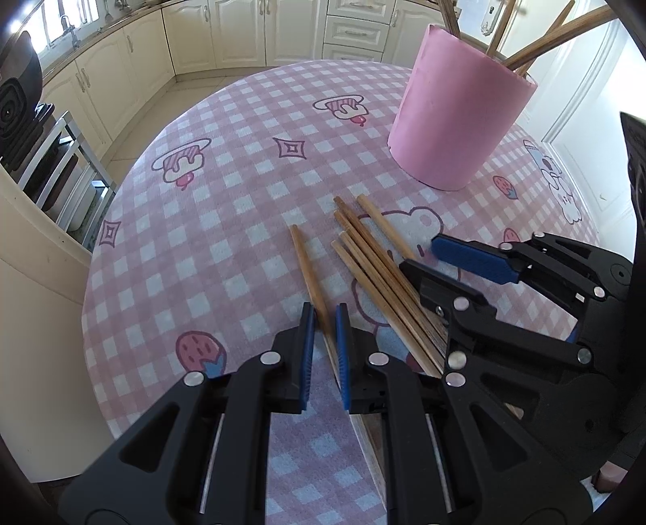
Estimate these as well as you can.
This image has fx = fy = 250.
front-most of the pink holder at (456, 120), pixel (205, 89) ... pink holder at (456, 120)
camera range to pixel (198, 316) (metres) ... 0.118
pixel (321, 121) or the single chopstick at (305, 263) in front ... single chopstick at (305, 263)
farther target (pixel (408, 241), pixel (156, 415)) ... pixel (408, 241)
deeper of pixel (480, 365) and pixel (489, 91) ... pixel (489, 91)
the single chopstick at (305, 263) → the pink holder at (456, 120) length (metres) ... 0.124
